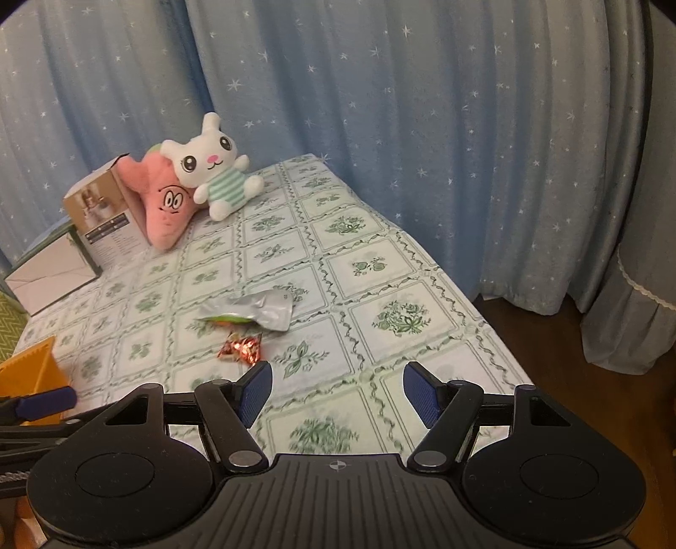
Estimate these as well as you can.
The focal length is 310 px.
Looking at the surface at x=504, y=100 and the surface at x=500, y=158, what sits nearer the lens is the surface at x=504, y=100.
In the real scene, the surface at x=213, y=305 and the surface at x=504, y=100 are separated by 840 mm, point to point.
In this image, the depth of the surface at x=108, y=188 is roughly 446 mm.
